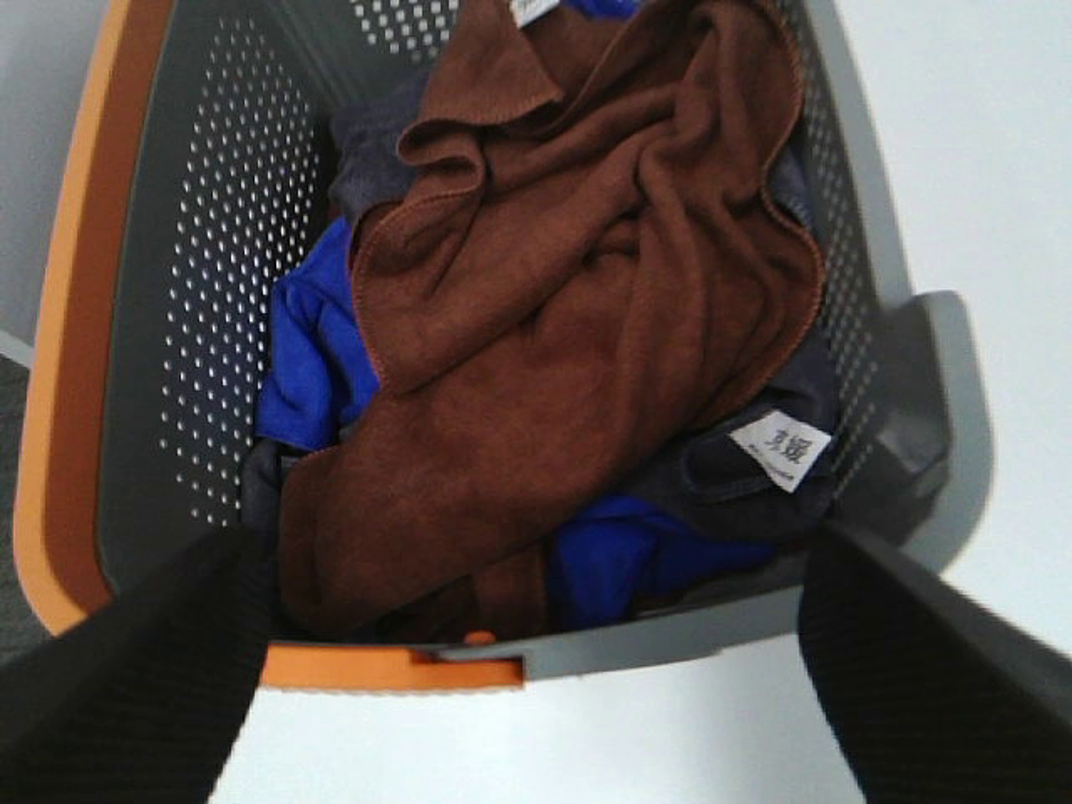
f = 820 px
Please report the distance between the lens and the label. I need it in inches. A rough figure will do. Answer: 13 in
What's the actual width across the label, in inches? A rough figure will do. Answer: 1 in
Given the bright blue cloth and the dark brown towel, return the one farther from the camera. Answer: the bright blue cloth
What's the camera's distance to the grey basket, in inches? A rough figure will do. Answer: 13 in
